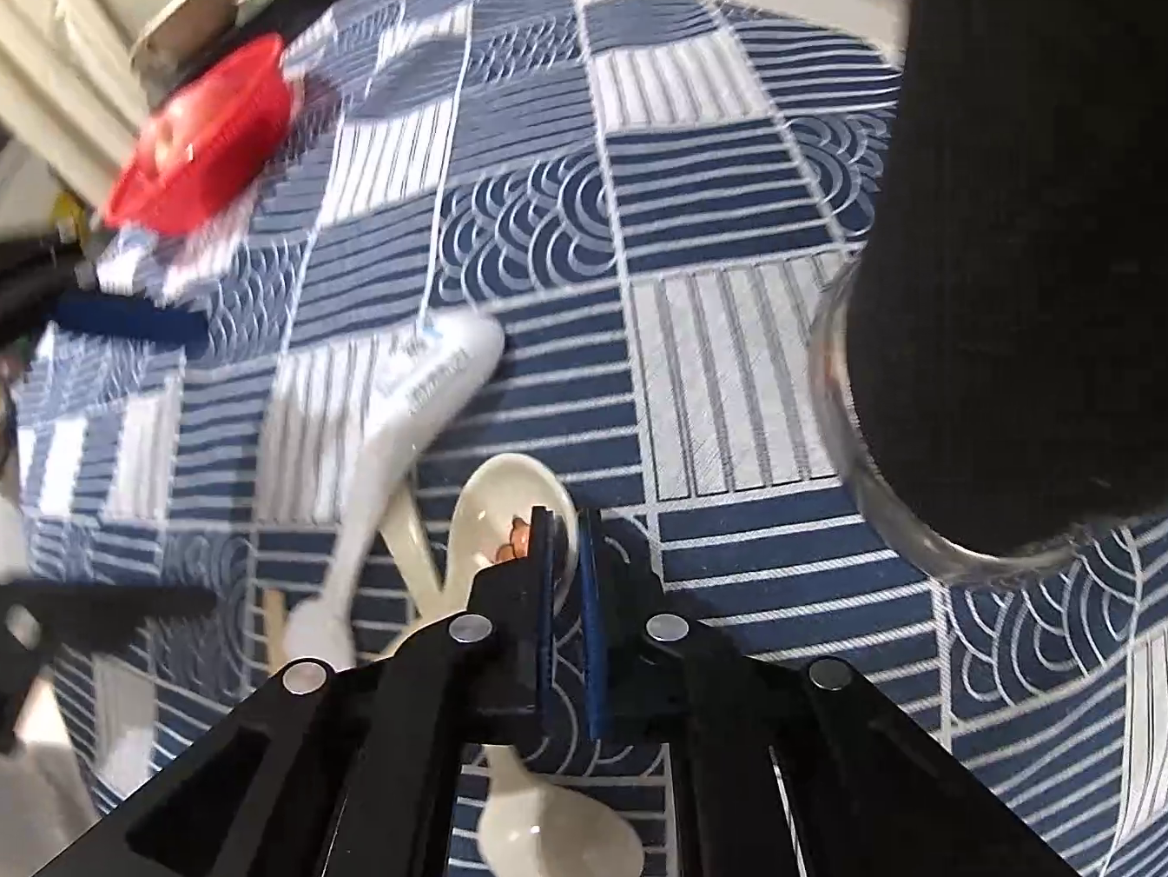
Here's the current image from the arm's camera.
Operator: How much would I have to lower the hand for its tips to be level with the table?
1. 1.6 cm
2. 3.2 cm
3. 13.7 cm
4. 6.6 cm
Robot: 1. 1.6 cm
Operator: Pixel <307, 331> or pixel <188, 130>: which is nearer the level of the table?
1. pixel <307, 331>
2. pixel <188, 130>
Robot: 1. pixel <307, 331>
